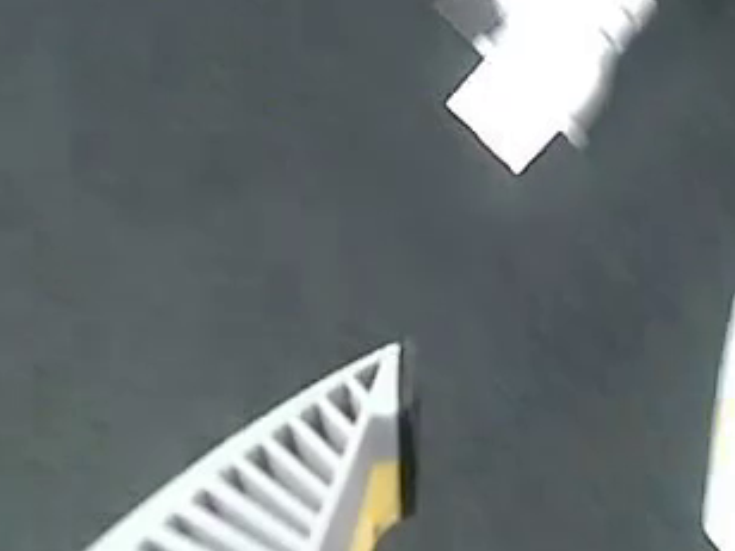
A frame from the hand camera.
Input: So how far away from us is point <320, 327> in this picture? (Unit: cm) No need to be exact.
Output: 25 centimetres.
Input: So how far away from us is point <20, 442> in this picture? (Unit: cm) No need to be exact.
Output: 26 centimetres.
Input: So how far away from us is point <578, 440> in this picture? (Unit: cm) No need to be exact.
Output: 23 centimetres.
